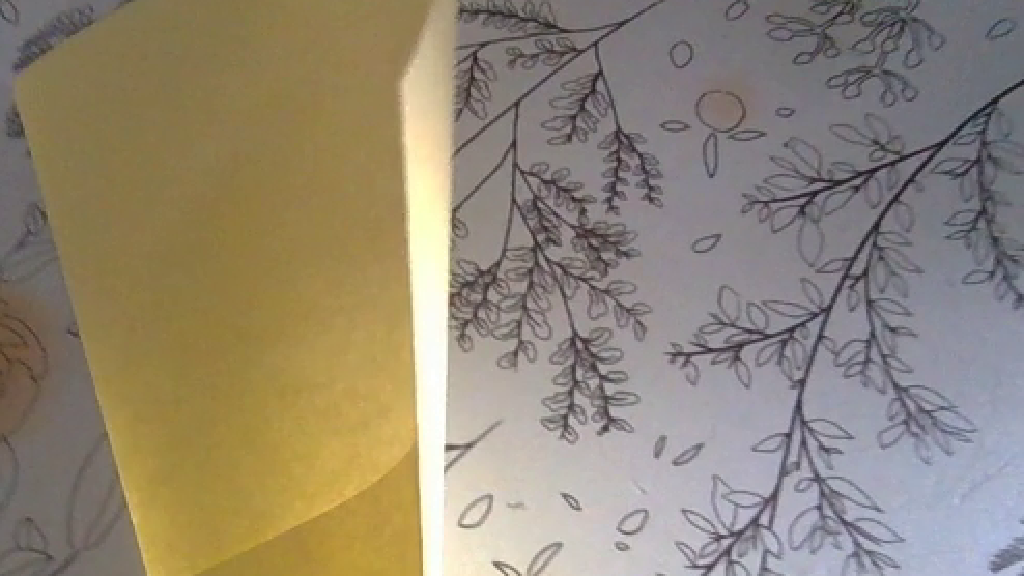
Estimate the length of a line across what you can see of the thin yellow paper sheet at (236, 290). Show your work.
Physical span ≈ 6.3 cm
Edge pixels: (70, 286), (447, 297)
Span in pixels = sqrt((447 - 70)^2 + (297 - 286)^2) = 377 px
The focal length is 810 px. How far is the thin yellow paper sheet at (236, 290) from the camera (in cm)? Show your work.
Depth = focal length * physical span / span in pixels = 810 * 6.3 / 377 = 13.5 cm
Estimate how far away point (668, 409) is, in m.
0.128
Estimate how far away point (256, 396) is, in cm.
12.7
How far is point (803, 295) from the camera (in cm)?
13.4
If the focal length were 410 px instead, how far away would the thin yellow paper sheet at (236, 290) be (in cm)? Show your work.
Depth = focal length * physical span / span in pixels = 410 * 6.3 / 377 = 6.9 cm
